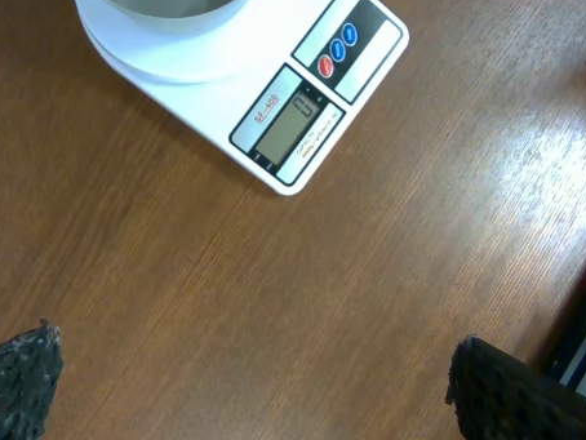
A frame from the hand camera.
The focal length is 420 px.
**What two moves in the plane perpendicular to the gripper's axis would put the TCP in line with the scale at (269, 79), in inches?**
The gripper should go 0.2 in right and 1.0 in up.

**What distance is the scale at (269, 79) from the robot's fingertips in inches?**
I estimate 9.0 in.

